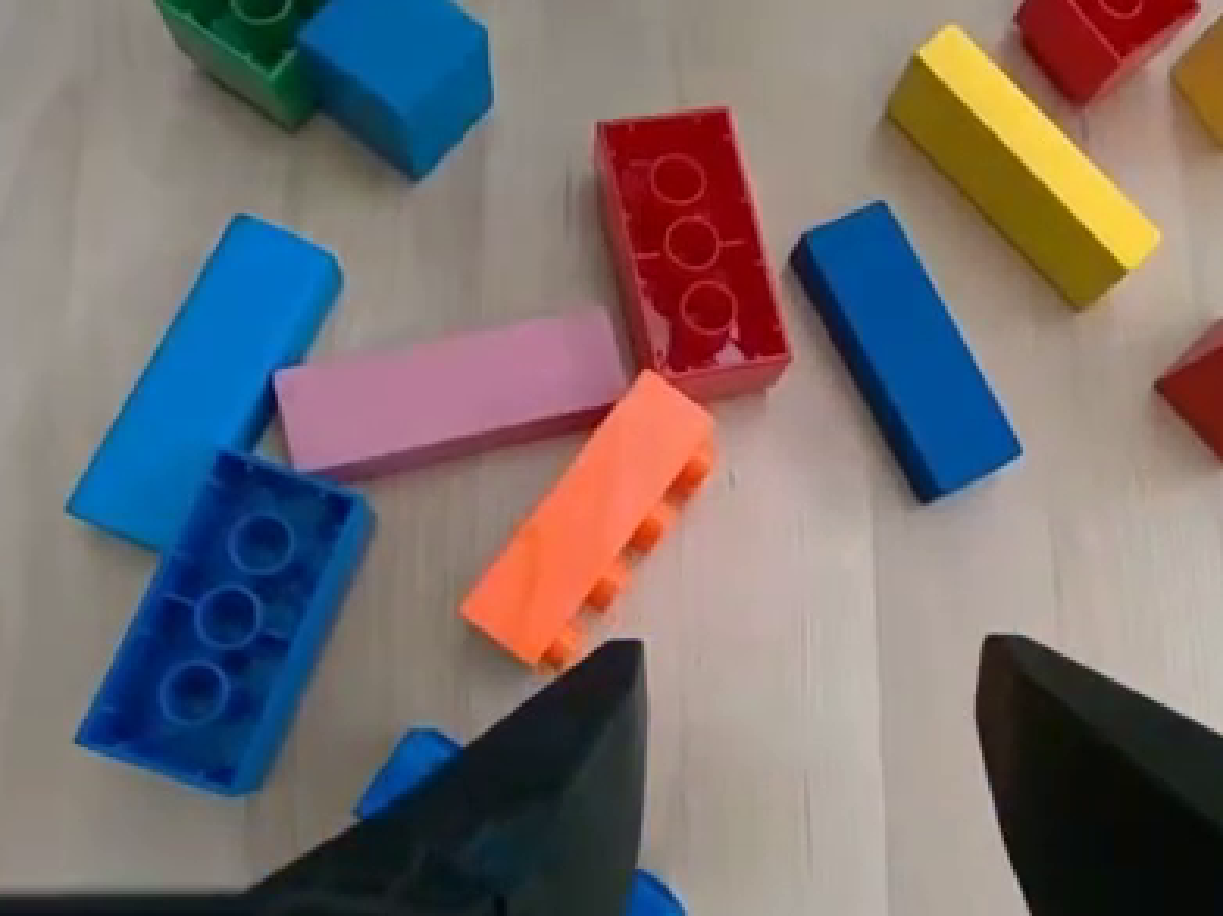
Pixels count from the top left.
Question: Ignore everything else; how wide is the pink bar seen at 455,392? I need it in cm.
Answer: 2.6 centimeters

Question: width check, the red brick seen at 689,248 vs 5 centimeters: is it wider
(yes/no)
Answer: No

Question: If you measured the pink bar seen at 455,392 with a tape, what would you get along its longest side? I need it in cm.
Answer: 7.5 centimeters

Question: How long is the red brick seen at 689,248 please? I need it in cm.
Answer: 6.8 centimeters

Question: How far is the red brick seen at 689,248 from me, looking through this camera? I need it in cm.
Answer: 23.6 centimeters

